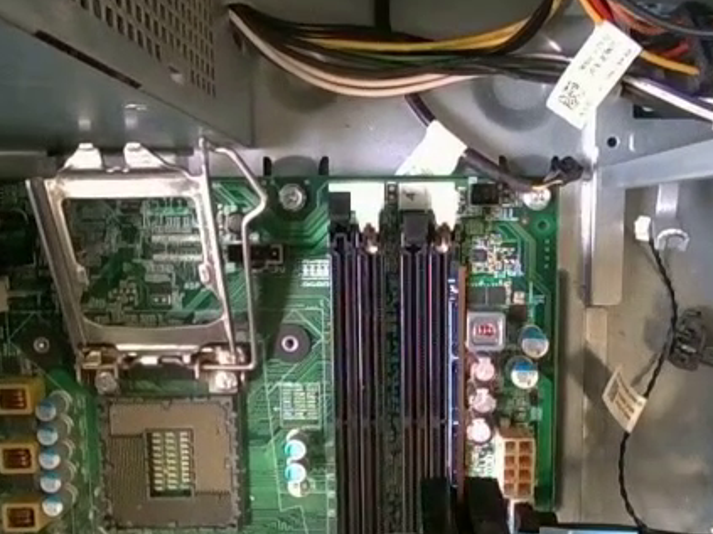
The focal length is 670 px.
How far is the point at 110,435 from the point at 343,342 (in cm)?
7.7

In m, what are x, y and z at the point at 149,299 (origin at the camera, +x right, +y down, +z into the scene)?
(-0.062, 0.010, 0.204)

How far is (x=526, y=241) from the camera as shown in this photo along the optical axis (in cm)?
19.7

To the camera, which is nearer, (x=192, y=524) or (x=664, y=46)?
(x=664, y=46)

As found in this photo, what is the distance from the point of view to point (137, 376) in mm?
205

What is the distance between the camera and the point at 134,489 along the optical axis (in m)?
0.21

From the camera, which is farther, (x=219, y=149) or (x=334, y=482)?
(x=334, y=482)

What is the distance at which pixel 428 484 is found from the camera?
149 mm

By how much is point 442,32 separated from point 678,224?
9.7 cm

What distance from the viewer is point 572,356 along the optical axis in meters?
0.21

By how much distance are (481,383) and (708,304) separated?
85 mm

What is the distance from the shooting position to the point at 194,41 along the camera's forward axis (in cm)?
15.3

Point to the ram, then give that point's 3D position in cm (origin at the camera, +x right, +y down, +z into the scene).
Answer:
[430, 376], at (2.2, 3.2, 19.5)

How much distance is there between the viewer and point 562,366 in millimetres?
208

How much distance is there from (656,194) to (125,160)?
0.482 feet

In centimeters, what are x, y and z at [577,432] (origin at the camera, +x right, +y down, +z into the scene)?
(7.2, 5.4, 21.0)

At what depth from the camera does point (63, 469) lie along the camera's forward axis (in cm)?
20.6

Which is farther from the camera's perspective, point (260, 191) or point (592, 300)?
point (592, 300)
